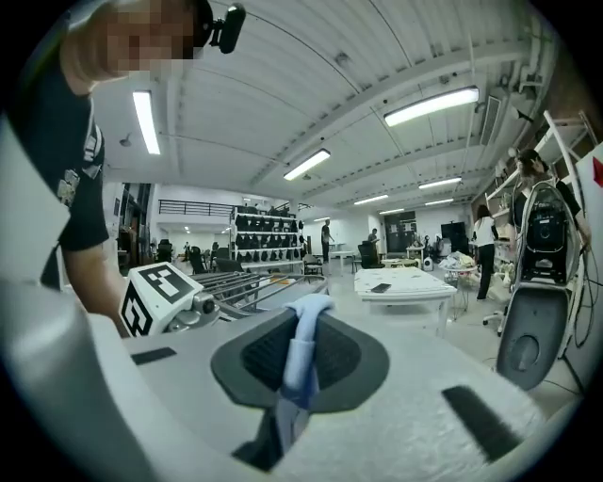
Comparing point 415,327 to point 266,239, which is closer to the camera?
point 415,327

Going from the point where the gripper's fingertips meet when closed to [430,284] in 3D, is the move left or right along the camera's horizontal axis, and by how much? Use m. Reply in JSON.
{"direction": "right", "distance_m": 0.850}

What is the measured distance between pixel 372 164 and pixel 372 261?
2.586 meters

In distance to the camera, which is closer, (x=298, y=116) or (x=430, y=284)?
(x=430, y=284)

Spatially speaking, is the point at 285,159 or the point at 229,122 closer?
the point at 229,122

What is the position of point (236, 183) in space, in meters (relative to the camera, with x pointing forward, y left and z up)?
(3.616, 1.837, 1.464)

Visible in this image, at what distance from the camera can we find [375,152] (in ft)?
8.522

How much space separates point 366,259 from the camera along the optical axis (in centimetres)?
375.9

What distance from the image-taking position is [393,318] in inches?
30.37

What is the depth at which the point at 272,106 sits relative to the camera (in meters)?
1.513

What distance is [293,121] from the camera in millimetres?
1837

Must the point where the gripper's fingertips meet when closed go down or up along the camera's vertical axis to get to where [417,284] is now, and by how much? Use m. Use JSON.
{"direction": "down", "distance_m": 0.280}

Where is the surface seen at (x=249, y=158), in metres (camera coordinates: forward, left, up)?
(2.716, 1.149, 1.649)

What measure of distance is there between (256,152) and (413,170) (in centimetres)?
398.3

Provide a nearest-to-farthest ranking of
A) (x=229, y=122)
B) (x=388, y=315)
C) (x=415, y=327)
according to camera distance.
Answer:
(x=415, y=327)
(x=388, y=315)
(x=229, y=122)

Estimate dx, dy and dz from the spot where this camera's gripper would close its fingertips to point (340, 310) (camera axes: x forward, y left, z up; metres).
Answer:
(2.033, -0.628, -1.180)

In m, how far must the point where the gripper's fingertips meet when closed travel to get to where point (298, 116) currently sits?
2.428

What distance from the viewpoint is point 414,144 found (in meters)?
2.114

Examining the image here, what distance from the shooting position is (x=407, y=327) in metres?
0.651

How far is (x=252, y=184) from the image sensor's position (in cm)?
381.6

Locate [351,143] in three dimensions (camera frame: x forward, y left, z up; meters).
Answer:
(2.356, -0.936, 1.760)

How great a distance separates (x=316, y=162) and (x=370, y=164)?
165.0 centimetres

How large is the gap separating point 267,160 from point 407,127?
110.73 inches

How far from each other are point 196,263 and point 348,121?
3.769m

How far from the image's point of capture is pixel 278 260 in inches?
149.41

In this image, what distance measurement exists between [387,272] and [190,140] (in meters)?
3.480

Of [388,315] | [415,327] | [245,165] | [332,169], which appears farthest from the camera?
[332,169]
